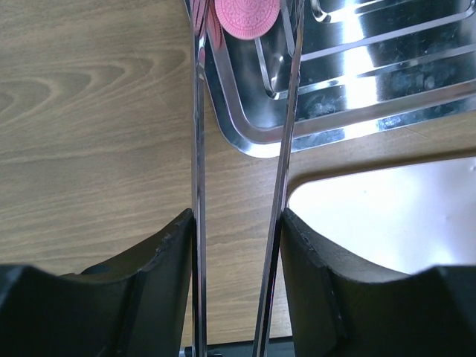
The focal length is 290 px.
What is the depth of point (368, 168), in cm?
24.7
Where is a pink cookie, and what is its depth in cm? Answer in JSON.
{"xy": [246, 13], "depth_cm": 20.0}
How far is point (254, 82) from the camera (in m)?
0.22
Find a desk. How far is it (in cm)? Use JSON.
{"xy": [88, 112], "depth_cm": 23.6}
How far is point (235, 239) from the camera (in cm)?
27.6
